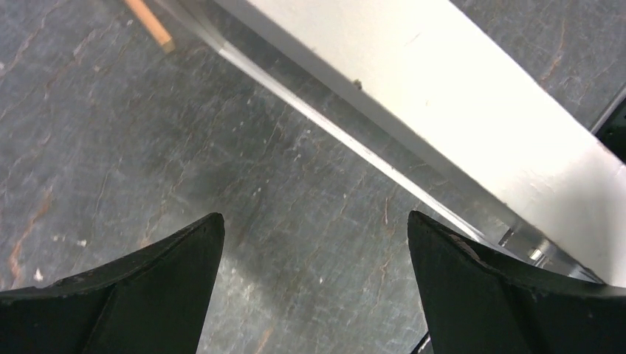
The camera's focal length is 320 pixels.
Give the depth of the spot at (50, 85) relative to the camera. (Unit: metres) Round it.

0.31 metres

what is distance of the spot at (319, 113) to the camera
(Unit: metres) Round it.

0.38 metres

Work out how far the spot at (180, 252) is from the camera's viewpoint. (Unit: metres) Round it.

0.10 metres

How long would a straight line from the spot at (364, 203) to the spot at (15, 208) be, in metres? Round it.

0.36 metres

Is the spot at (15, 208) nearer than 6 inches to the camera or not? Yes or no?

no

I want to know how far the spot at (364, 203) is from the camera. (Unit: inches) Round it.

16 inches

